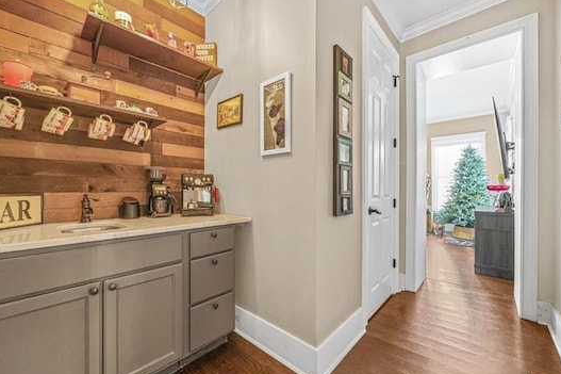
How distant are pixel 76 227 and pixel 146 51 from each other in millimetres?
1293

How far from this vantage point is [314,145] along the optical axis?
1.57 metres

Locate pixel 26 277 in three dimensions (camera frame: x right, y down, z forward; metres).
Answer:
(-1.02, 0.36, 1.02)

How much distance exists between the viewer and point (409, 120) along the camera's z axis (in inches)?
113

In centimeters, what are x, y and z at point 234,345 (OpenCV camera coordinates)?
(-33, 111, 185)

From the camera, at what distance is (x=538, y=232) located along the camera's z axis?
7.47ft

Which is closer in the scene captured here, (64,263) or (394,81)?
(64,263)

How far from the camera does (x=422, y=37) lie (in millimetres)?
2870

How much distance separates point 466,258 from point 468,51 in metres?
3.10

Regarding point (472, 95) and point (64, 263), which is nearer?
point (64, 263)

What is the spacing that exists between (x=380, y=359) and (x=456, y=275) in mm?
2360

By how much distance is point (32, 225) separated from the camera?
1.46m

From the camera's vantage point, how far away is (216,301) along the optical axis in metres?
1.74

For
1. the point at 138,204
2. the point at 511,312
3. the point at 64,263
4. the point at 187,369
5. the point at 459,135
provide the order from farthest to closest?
the point at 459,135 > the point at 511,312 > the point at 138,204 > the point at 187,369 > the point at 64,263

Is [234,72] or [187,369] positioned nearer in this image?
[187,369]

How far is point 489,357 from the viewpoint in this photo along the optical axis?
1.78m

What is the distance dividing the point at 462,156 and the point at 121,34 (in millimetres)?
7109

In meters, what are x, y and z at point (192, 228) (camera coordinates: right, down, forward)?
(-0.54, 0.25, 1.59)

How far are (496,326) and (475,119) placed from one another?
18.9ft

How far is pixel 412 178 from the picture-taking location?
2.86 metres

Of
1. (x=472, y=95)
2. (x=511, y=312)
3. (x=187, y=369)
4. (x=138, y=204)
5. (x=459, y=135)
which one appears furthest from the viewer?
(x=459, y=135)

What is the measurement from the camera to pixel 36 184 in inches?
60.1

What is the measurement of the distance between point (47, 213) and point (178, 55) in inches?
53.7
